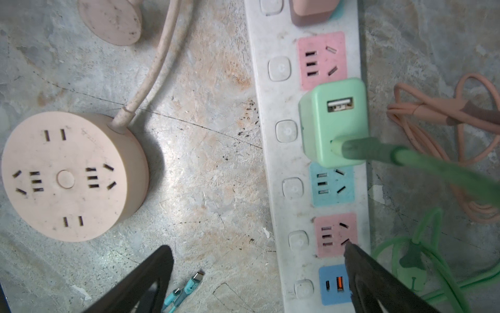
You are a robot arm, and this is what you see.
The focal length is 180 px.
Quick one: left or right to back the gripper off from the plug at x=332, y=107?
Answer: left
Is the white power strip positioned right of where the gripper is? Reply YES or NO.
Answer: YES
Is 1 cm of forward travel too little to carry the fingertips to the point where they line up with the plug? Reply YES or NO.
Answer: YES
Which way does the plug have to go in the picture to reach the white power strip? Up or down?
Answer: up
